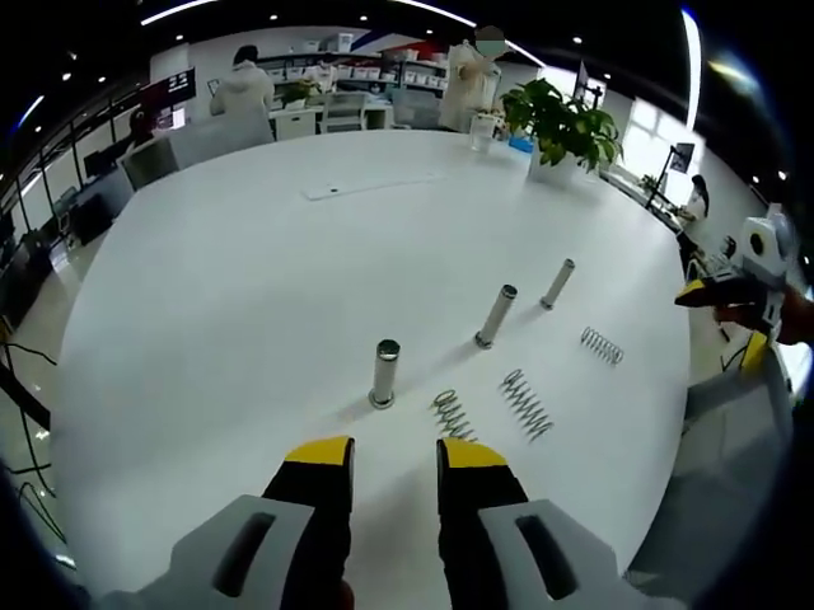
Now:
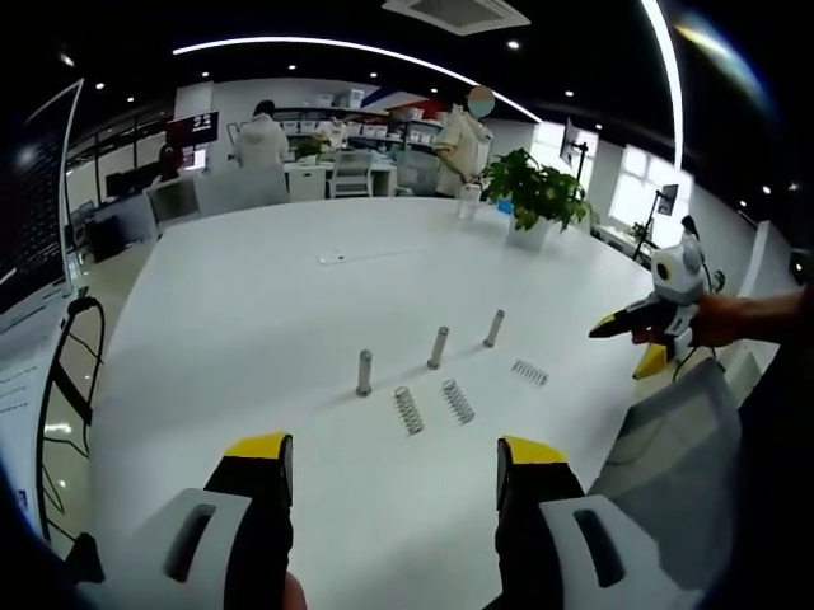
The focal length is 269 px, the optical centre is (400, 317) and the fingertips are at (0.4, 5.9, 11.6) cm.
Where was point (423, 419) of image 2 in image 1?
[478, 435]
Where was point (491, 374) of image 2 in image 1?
[558, 351]
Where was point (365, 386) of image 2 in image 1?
[386, 394]
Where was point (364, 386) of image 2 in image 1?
[384, 394]
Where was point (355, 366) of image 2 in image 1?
[371, 363]
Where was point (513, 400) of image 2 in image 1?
[588, 393]
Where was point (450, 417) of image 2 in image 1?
[517, 429]
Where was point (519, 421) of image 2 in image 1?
[597, 424]
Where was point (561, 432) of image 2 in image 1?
[643, 435]
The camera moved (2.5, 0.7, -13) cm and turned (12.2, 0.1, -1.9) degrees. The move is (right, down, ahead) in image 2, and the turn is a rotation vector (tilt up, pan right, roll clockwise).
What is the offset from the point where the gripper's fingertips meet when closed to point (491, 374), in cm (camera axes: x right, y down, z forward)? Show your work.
Match in image 1: (558, 351)
Lens distortion: too large to triangulate
Estimated depth ~ 33.4 cm
Right of the camera ~ 12.0 cm
Down from the camera ~ 7.5 cm
Offset = (right, down, depth) - fingertips = (12.0, 7.5, 33.4) - (0.4, 5.9, 11.6) = (11.6, 1.6, 21.8) cm
Would the fingertips close on that exact spot? no
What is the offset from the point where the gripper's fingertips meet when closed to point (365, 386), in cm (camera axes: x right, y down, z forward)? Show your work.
Match in image 1: (386, 394)
Lens distortion: small
With the camera's turn undone = (386, 394) rotated by (-12.2, -0.1, 1.9) degrees = (380, 460)
Parallax in y = 460 - 386 = 74 px
Pixels from centre = 460 - 317 = 143 px
Depth = (focal length * move down - pixels from centre * move ahead) / parallax = (269 * 0.7 - 143 * (-13)) / 74 = (188.3 - (-1859)) / 74 = 2047.3 / 74 = 27.7 cm
Right of the camera ~ -3.7 cm
Down from the camera ~ 7.4 cm
Offset = (right, down, depth) - fingertips = (-3.7, 7.4, 27.7) - (0.4, 5.9, 11.6) = (-4.1, 1.5, 16.1) cm
Would the fingertips close on that exact spot? no
